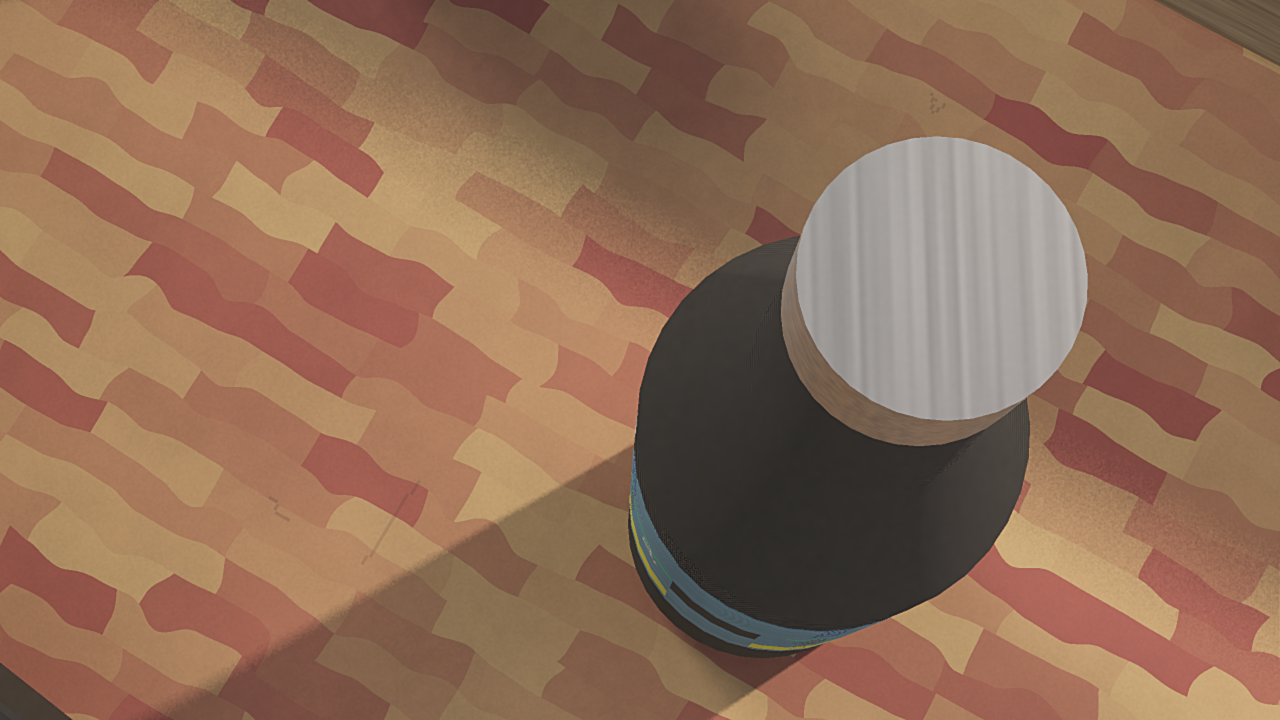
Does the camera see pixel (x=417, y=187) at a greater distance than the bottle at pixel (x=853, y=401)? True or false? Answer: true
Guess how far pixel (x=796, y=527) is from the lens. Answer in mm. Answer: 250
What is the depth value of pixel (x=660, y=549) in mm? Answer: 309
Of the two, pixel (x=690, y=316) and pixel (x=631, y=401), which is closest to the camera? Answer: pixel (x=690, y=316)
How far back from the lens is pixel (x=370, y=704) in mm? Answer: 406
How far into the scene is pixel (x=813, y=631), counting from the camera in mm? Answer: 297
